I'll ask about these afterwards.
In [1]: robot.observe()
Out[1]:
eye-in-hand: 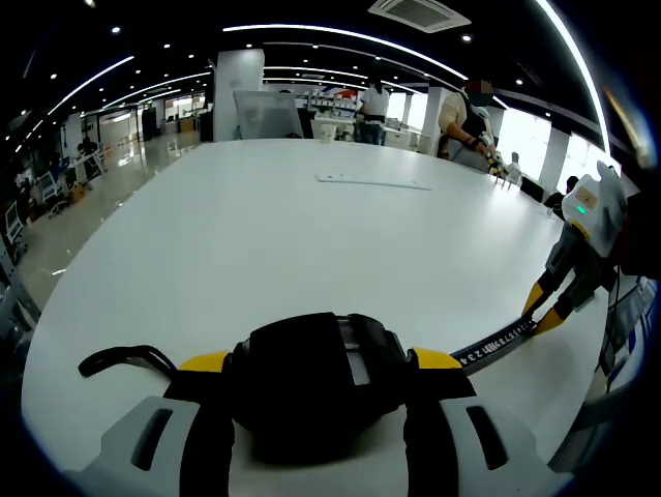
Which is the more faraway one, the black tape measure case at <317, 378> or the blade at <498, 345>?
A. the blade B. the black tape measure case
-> A. the blade
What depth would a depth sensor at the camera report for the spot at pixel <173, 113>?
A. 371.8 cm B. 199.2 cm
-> A. 371.8 cm
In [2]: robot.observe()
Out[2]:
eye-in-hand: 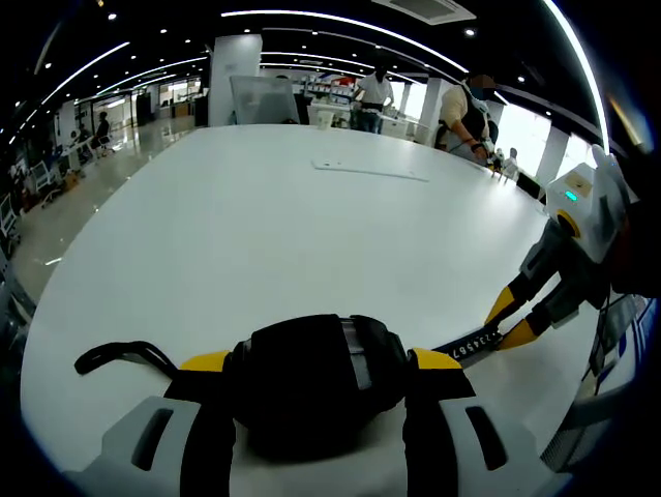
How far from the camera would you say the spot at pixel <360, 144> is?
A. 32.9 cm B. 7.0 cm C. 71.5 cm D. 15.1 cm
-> C. 71.5 cm
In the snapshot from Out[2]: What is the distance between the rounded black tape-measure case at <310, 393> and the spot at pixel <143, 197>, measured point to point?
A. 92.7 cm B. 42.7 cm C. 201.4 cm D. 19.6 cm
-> B. 42.7 cm
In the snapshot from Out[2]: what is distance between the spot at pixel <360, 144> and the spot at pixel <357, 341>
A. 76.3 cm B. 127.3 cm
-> A. 76.3 cm
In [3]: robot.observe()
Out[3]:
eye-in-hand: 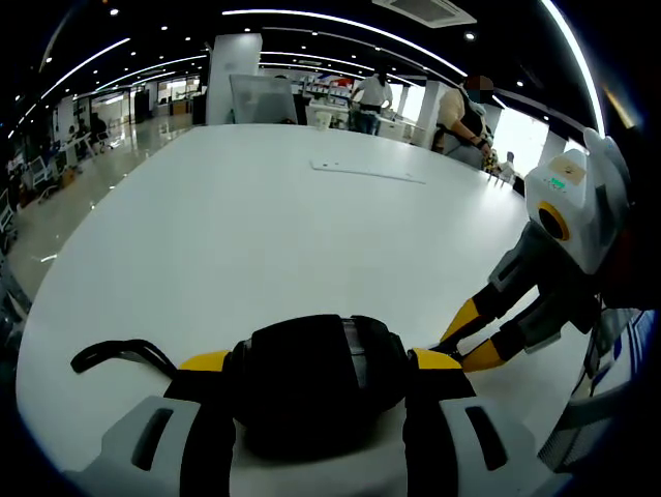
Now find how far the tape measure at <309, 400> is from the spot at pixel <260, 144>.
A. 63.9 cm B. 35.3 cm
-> A. 63.9 cm
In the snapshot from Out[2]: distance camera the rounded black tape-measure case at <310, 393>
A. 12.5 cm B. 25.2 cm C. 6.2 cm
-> C. 6.2 cm
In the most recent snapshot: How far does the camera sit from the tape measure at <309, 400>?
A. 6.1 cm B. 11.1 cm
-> A. 6.1 cm
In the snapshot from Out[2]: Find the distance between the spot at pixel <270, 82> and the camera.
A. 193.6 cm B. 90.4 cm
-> B. 90.4 cm
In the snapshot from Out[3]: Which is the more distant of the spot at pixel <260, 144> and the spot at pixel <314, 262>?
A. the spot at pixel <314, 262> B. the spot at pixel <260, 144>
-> B. the spot at pixel <260, 144>
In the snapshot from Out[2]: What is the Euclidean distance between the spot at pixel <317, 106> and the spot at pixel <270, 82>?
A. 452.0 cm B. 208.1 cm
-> B. 208.1 cm
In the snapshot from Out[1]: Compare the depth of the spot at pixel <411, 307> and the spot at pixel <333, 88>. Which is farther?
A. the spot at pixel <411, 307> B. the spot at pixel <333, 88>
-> B. the spot at pixel <333, 88>
